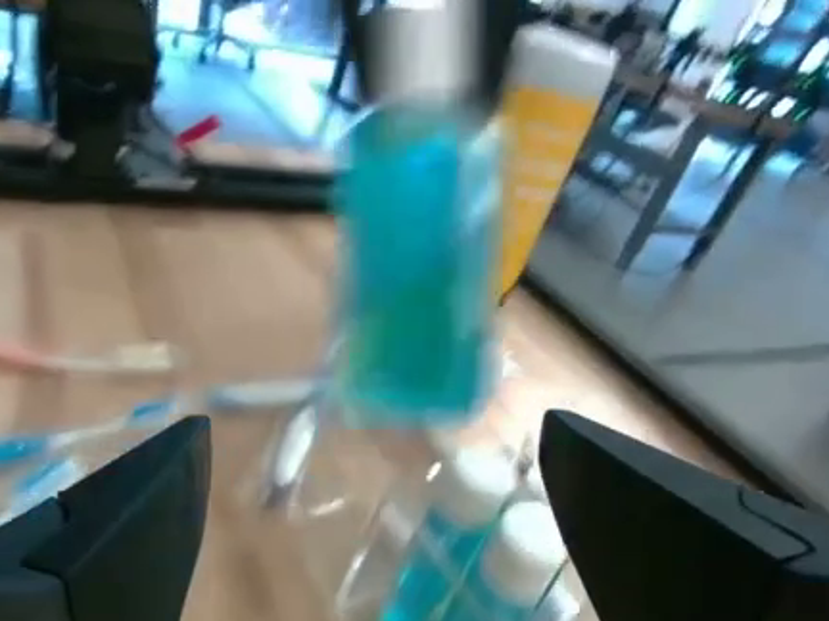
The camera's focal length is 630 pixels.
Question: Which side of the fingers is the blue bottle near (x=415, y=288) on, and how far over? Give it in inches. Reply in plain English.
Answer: The side-to-side move that centers the gripper on the blue bottle near (x=415, y=288) is 0.2 in to the right.

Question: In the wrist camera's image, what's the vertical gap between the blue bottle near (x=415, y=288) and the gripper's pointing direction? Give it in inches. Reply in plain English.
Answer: To line the gripper up with the blue bottle near (x=415, y=288) in its own frame, it must move 0.9 in up.

